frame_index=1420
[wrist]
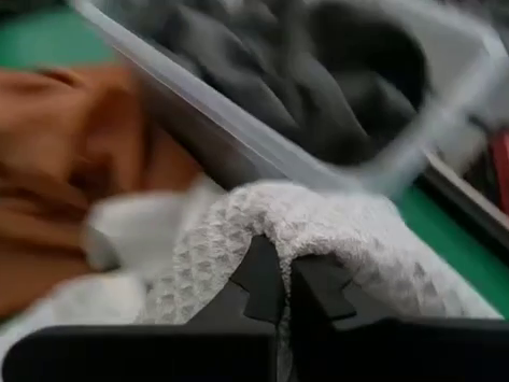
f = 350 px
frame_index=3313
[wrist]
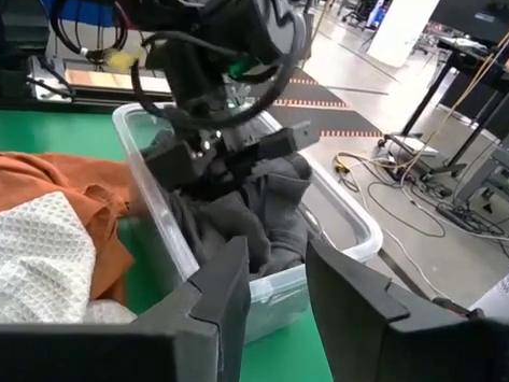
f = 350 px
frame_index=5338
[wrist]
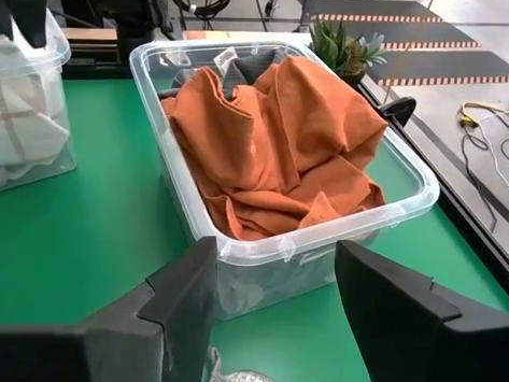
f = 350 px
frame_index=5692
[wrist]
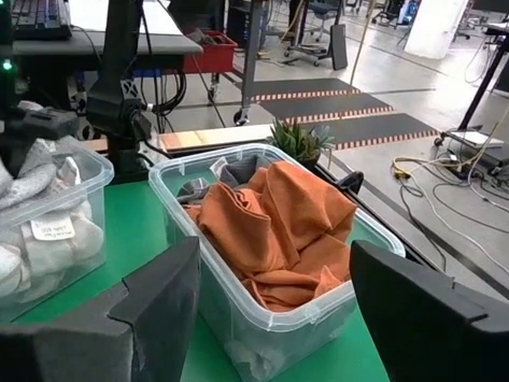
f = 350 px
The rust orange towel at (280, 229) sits 383mm from the camera.
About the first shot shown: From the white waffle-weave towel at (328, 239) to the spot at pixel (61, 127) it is 235mm.
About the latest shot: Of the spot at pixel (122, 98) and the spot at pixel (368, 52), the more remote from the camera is the spot at pixel (368, 52).
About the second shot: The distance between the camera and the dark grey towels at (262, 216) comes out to 311mm.
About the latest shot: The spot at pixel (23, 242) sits 349mm from the camera.
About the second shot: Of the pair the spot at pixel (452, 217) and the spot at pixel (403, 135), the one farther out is the spot at pixel (403, 135).
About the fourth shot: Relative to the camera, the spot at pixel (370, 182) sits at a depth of 2460mm.
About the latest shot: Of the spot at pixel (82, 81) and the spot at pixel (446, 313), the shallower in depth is the spot at pixel (446, 313).
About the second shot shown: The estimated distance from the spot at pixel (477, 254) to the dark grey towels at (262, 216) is 2445mm.
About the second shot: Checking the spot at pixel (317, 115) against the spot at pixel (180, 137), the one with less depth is the spot at pixel (180, 137).
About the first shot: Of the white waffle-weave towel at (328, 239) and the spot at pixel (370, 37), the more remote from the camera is the spot at pixel (370, 37).
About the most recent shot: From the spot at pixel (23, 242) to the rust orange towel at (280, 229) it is 269mm.
